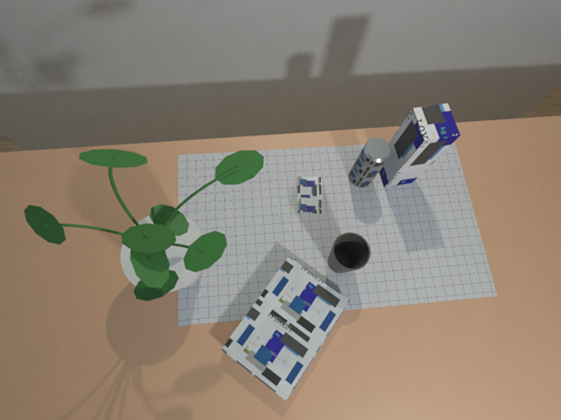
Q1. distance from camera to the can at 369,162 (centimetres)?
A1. 67.9 cm

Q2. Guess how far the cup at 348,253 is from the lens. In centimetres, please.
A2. 72.9 cm

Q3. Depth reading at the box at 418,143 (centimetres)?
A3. 61.7 cm

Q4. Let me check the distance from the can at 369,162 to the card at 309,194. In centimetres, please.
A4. 15.9 cm

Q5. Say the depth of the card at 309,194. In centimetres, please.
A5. 78.1 cm

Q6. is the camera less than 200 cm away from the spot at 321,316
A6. yes

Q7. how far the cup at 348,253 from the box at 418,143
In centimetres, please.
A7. 25.4 cm

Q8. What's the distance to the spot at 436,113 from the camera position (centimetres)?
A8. 61.8 cm

